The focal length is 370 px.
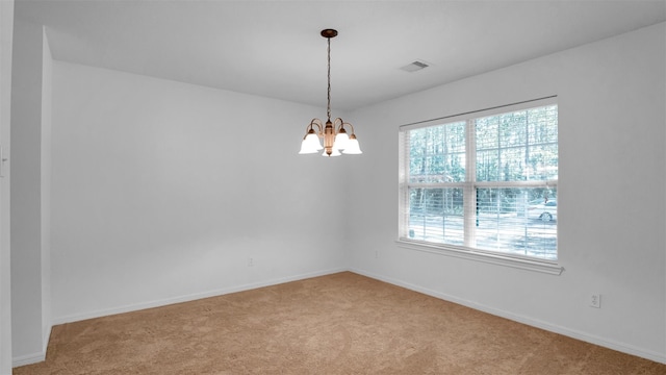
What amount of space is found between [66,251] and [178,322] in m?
1.31

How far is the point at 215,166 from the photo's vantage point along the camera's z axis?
4.60 meters

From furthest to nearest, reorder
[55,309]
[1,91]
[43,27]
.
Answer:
1. [55,309]
2. [43,27]
3. [1,91]

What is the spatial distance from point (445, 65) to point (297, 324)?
2968 mm

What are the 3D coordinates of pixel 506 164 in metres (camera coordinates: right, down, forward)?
(1.80, -0.24, 3.85)

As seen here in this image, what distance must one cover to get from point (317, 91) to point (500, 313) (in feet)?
10.8

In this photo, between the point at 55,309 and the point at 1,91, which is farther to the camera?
the point at 55,309

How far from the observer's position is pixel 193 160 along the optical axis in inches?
174

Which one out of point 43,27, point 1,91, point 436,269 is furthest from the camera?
point 436,269

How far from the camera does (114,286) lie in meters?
3.90

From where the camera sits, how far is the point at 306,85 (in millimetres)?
4500

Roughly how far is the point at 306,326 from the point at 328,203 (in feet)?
7.92

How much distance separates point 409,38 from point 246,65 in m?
1.66

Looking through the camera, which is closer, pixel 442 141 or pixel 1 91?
pixel 1 91

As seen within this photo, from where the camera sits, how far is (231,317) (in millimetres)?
3789

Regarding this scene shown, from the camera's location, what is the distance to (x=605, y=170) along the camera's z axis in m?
3.13

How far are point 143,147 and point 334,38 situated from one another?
8.12 feet

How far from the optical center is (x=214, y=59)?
3.62m

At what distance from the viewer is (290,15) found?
106 inches

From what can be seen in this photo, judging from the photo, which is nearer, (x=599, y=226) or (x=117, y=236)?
(x=599, y=226)

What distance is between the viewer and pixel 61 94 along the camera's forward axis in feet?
11.9

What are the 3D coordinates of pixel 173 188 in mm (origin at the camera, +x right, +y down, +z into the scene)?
(-1854, 6, 4293)

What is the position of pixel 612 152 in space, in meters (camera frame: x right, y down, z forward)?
(2.34, -0.29, 3.09)
